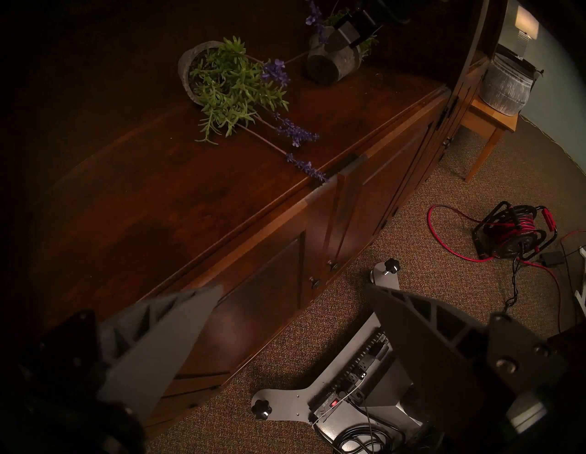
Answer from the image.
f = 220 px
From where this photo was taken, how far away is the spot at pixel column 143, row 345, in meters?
0.065m
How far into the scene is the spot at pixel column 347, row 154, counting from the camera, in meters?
0.293m
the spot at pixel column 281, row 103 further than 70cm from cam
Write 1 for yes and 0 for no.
0
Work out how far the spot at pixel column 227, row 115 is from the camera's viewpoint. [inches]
10.5in
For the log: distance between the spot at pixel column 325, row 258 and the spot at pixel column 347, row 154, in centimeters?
27.4cm
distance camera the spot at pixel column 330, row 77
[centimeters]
36.6cm
